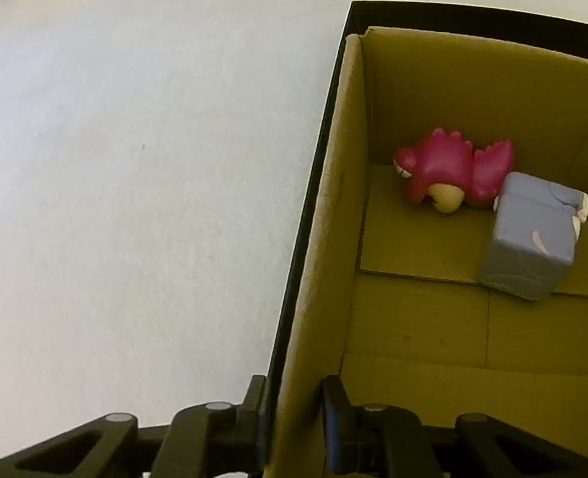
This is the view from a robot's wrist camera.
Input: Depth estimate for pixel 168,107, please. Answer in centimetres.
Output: approximately 32.9 centimetres
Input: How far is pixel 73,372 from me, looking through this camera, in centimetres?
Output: approximately 24.7 centimetres
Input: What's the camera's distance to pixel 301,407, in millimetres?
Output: approximately 132 millimetres
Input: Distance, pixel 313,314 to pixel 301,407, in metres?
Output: approximately 0.029 metres
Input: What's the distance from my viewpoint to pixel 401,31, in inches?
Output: approximately 7.1 inches
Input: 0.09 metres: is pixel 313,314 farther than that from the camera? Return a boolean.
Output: true
